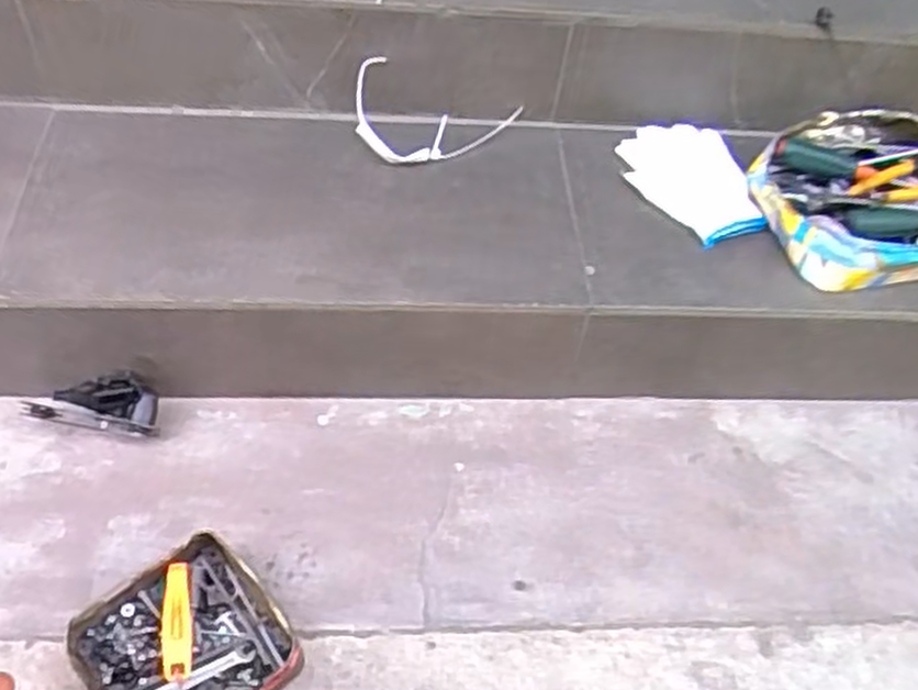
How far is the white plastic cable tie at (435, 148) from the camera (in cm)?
100.9
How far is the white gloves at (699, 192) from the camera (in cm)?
100.1
